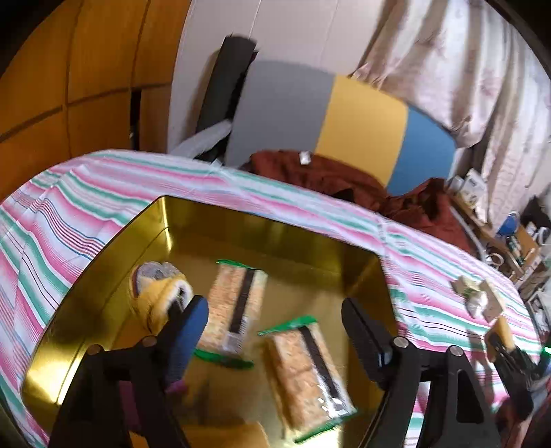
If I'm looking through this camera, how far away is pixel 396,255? 0.327m.
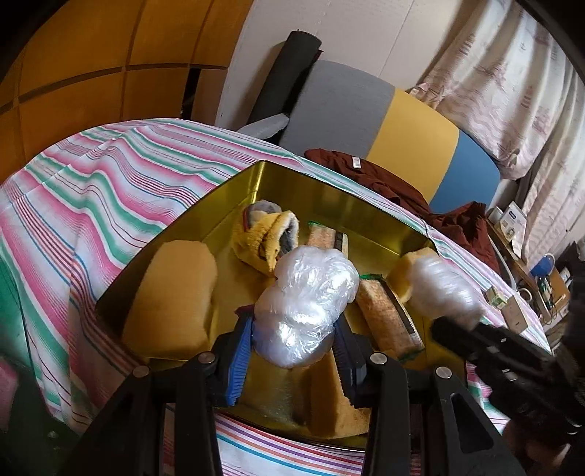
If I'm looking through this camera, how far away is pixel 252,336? 0.108m.
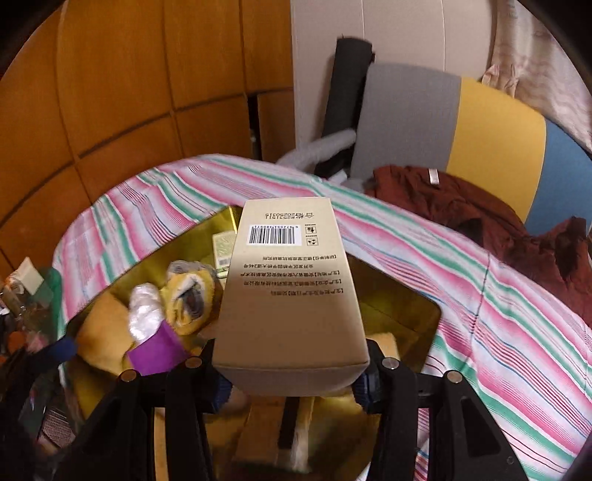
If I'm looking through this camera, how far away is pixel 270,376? 0.065m.
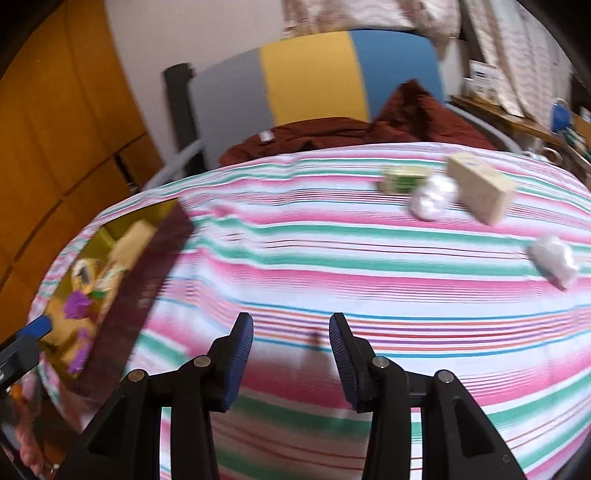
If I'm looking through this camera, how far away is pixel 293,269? 0.204m.
